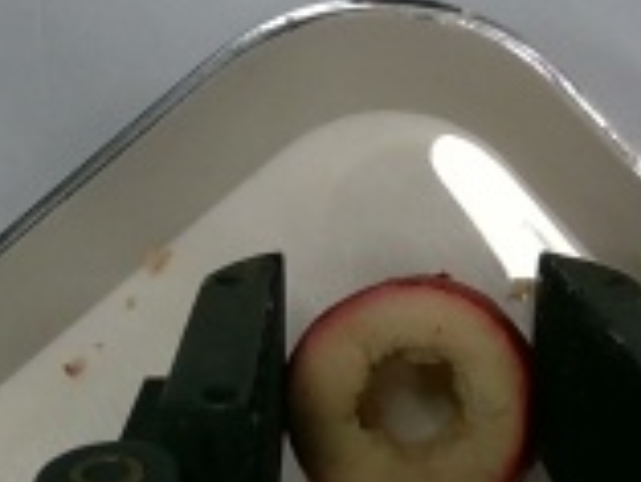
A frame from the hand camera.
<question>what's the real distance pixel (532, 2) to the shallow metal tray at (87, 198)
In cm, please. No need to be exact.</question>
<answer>7</answer>
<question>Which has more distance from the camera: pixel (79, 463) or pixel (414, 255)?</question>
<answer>pixel (414, 255)</answer>
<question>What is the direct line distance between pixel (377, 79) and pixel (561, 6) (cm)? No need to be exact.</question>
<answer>3</answer>
